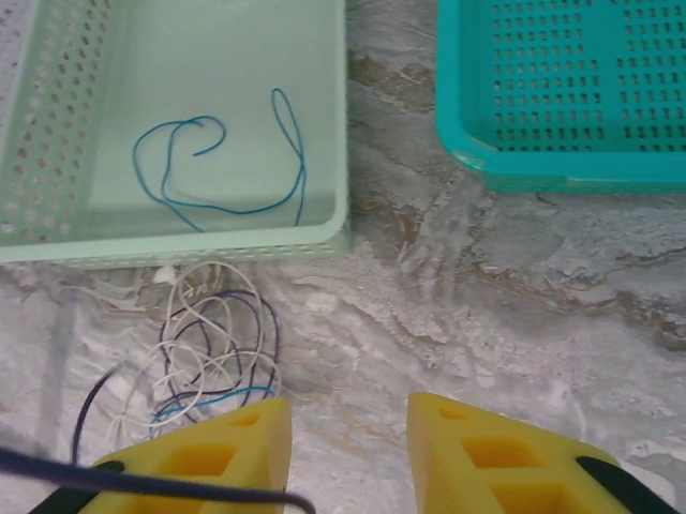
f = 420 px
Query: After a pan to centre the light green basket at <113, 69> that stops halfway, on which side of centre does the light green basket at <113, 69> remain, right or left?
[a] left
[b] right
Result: a
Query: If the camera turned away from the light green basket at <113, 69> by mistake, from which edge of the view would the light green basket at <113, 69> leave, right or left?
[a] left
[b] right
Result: a
